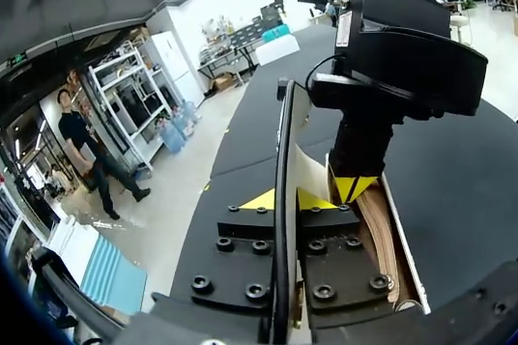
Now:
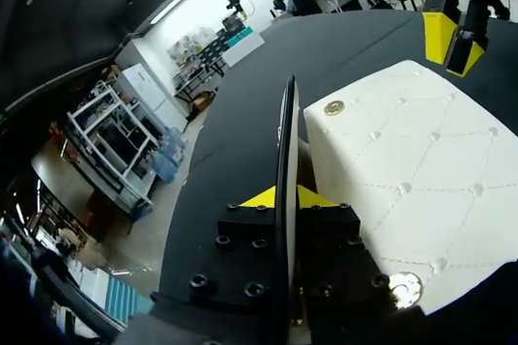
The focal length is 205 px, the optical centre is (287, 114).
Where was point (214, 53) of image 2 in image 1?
[245, 38]
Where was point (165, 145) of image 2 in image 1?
[179, 117]
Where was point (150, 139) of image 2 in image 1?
[164, 108]
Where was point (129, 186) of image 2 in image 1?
[135, 148]
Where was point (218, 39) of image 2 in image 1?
[253, 25]
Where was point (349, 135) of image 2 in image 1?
hidden
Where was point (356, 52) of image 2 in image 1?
hidden
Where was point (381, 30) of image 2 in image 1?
hidden
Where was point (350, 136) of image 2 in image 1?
hidden
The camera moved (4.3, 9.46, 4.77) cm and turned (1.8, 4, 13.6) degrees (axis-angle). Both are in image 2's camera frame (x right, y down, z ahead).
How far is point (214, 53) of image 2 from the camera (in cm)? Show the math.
Same point in image 1: (245, 38)
Lens distortion: too large to triangulate
Depth by eye ~ 458.5 cm
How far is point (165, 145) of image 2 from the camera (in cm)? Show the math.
Same point in image 1: (179, 117)
Lens distortion: too large to triangulate
Depth by eye ~ 290.4 cm
